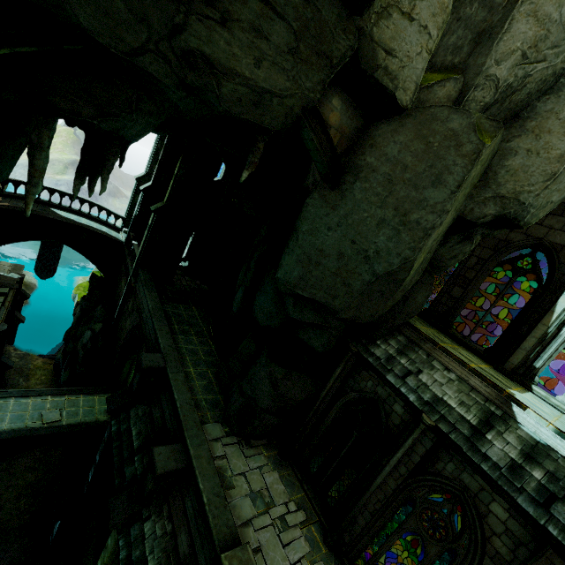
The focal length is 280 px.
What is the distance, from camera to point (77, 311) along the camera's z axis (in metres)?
29.6

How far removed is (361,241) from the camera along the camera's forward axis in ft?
26.3

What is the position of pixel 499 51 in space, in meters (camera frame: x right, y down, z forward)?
(5.21, -5.55, 6.80)

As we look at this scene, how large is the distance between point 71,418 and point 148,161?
21.1 meters

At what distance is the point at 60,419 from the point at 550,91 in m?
24.6

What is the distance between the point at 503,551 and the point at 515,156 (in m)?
9.81

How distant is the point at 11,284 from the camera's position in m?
23.4

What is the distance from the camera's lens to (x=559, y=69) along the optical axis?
7008mm

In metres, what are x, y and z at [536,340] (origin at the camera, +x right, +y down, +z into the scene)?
(8.51, 1.94, 9.47)

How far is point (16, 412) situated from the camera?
1521 centimetres

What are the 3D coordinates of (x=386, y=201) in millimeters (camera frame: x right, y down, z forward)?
(2740, -2133, 7461)

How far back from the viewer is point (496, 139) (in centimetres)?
690

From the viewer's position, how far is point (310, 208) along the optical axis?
8438 mm

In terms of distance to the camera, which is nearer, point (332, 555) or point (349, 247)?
point (349, 247)

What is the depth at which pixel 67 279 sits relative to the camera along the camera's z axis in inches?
1516

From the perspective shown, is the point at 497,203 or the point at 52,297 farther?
the point at 52,297

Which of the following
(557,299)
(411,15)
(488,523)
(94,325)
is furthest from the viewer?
(94,325)

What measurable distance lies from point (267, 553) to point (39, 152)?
11808 mm

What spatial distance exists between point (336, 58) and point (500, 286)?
2477 centimetres

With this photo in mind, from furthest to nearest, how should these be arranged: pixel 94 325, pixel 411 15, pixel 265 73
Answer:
pixel 94 325 → pixel 411 15 → pixel 265 73

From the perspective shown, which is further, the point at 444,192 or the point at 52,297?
the point at 52,297

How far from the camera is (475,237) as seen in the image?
367 inches

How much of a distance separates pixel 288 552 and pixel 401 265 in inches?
371
